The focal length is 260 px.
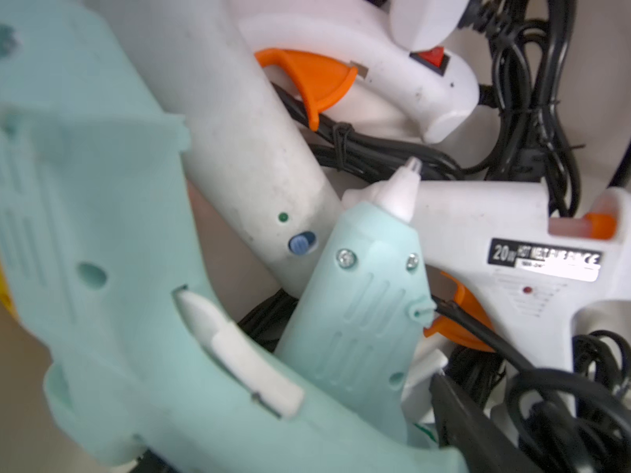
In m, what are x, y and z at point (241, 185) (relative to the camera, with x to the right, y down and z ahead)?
(-0.023, -0.015, 0.085)

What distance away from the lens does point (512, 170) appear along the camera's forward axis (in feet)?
0.353

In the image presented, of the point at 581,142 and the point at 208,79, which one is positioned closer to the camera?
the point at 208,79

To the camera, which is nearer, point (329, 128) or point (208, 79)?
point (208, 79)

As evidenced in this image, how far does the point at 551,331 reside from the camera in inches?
3.59

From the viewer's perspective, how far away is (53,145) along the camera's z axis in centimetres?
4.7

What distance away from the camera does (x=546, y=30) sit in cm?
9.6

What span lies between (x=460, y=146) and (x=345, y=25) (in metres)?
0.071

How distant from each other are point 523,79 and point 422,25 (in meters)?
0.045

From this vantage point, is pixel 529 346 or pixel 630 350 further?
pixel 630 350

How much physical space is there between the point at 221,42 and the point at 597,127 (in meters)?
0.171

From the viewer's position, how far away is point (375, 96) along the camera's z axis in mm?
120

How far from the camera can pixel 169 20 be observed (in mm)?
68

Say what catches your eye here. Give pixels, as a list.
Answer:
- mint gun (79, 245)

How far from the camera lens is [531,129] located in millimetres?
102

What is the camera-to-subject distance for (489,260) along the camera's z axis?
3.55 inches

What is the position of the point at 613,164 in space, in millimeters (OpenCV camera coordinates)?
(147, -34, 126)

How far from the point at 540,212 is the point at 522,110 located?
0.143 feet
